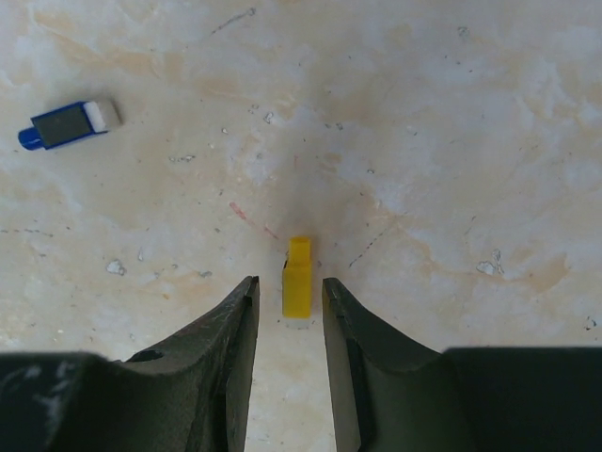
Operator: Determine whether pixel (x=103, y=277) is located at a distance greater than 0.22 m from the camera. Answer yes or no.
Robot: no
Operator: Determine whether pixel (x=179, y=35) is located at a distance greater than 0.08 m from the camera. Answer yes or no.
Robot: yes
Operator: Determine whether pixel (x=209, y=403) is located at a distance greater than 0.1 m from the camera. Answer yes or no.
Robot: no
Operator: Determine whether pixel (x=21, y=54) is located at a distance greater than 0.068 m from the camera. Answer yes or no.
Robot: yes
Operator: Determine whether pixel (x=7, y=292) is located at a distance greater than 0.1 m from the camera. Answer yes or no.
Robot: yes
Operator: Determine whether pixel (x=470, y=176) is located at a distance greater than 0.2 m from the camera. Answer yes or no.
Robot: no
